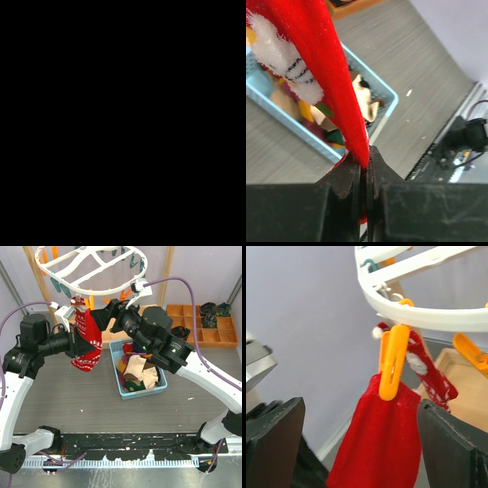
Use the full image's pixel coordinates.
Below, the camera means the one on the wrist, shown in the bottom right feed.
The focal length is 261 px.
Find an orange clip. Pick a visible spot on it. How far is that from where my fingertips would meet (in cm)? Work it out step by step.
Where the fingertips would meet: at (358, 404), depth ≈ 14.9 cm
Orange clip: at (391, 364), depth ≈ 20.1 cm
Ahead = object depth − fingertip depth = 20.1 − 14.9 = 5.2 cm
Right of the fingertips ≈ 2.5 cm
Down from the fingertips ≈ -2.5 cm
Distance = √(ahead² + right² + down²) = √(5.2² + 2.5² + (-2.5)²) = 6.3 cm
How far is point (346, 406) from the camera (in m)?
0.861
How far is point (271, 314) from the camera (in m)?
0.629
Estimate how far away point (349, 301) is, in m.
0.764
